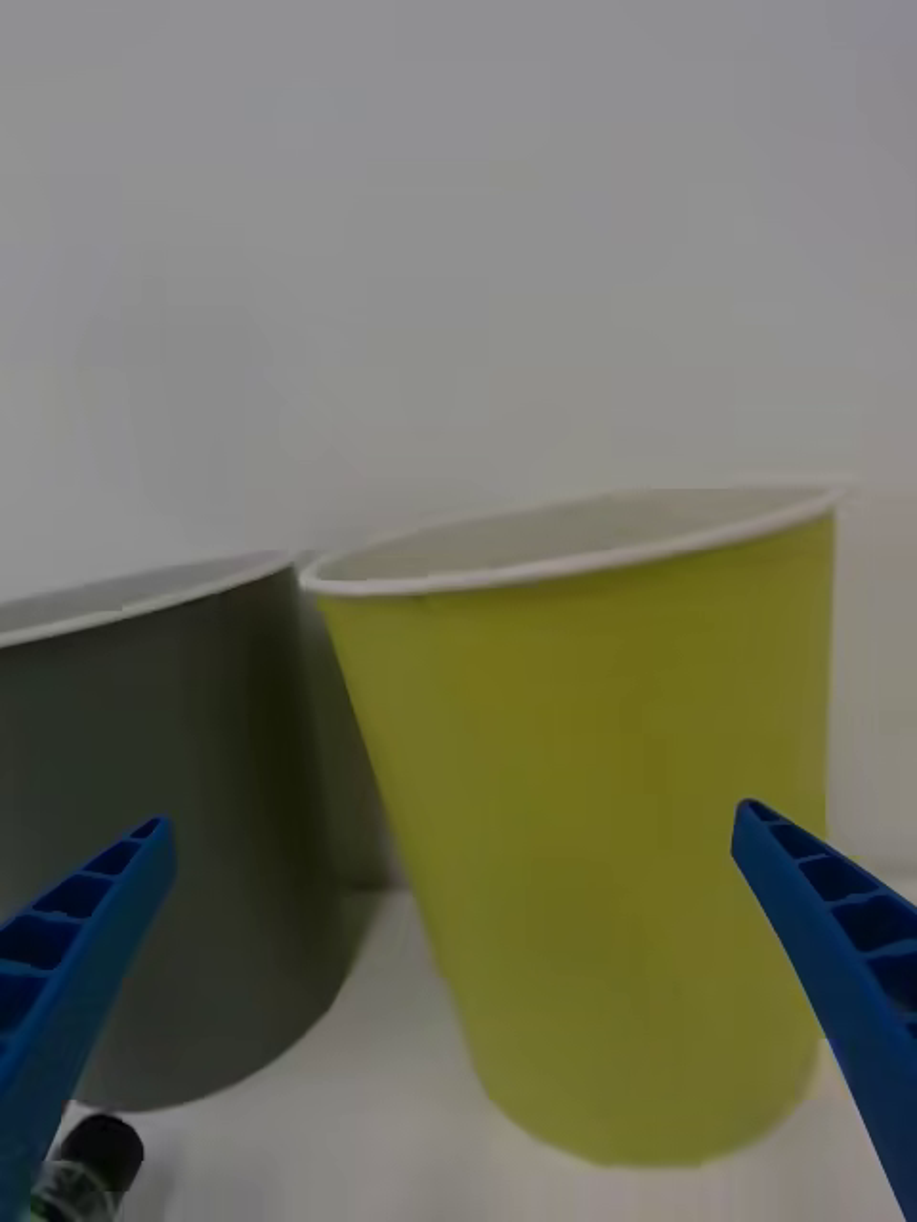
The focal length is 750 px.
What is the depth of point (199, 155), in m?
0.389
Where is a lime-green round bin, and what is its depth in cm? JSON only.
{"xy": [562, 757], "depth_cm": 22.3}
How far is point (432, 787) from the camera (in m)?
0.250
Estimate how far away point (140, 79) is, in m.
0.390
